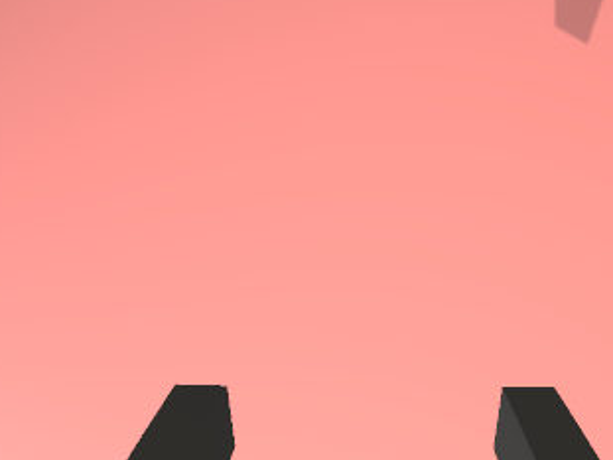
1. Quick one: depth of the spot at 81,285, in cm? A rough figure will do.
Approx. 31 cm
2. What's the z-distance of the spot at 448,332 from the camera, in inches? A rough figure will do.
Approx. 8 in
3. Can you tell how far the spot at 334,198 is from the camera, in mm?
Approx. 237 mm
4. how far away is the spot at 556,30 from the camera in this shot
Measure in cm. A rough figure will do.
Approx. 20 cm
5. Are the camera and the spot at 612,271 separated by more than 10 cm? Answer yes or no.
Yes
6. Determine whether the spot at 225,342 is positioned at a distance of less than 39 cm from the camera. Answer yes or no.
Yes
